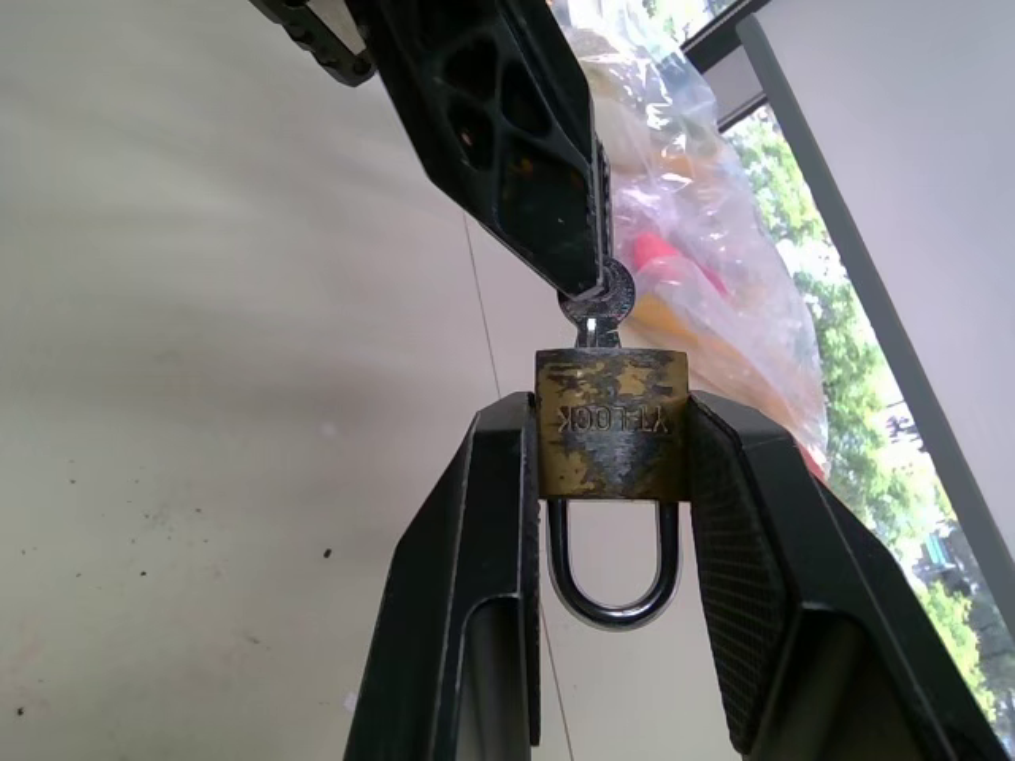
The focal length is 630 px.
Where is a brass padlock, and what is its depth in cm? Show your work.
Position in the image: (611, 405)
Edge pixels: (612, 349), (612, 498)
Size in pixels = 498 - 349 = 149 px
Physical size ≈ 2.3 cm
Depth = focal length * physical size / size in pixels = 630 * 2.3 / 149 = 9.7 cm
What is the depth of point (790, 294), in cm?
49.2
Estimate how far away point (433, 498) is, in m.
0.07
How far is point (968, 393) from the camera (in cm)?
57.8
